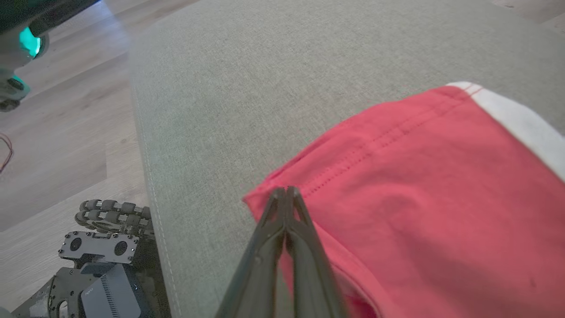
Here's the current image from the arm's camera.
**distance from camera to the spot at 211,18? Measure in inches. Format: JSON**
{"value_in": 12.6}

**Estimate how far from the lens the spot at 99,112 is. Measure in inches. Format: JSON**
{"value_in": 34.6}

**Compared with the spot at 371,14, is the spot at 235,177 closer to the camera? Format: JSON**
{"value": true}

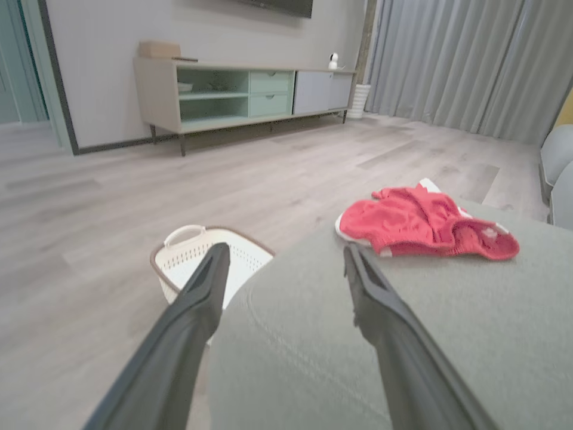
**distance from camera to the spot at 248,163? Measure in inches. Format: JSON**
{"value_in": 69.7}

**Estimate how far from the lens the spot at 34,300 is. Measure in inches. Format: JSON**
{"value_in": 28.1}

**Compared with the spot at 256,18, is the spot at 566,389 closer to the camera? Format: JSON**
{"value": true}

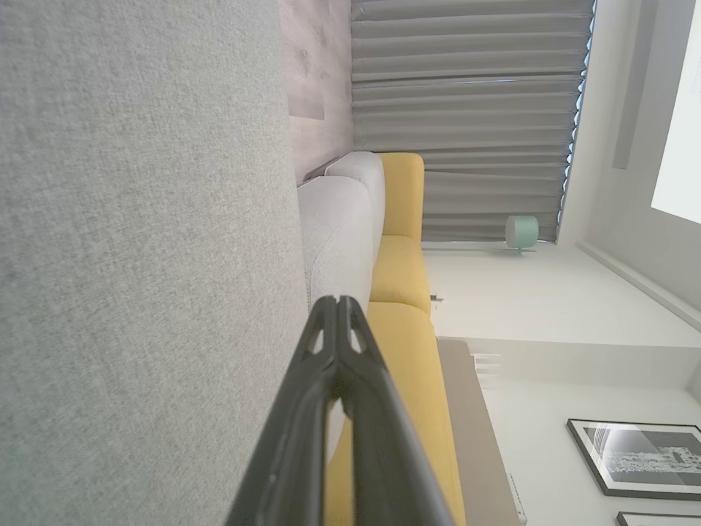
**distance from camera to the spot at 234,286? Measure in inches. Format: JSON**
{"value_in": 8.9}

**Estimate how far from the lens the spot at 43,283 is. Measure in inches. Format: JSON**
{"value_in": 4.2}

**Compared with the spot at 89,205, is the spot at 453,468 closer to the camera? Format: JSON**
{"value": false}

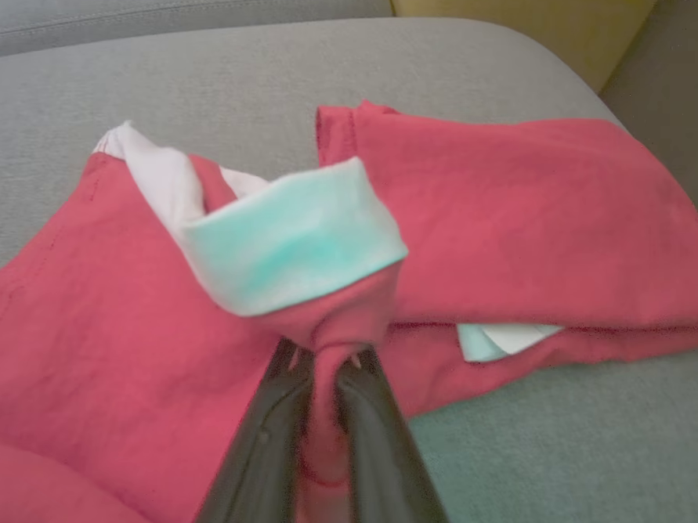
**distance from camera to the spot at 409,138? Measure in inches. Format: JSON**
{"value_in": 8.2}

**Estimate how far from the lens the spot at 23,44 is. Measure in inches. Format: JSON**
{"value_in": 16.5}

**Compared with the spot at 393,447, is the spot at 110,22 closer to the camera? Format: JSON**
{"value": false}

